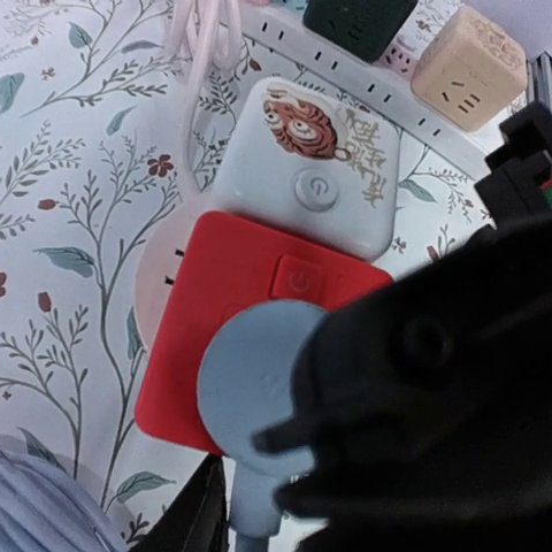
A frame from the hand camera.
<question>How far are the tips of the gripper jaws from the red cube socket?</question>
<answer>0.056 m.</answer>
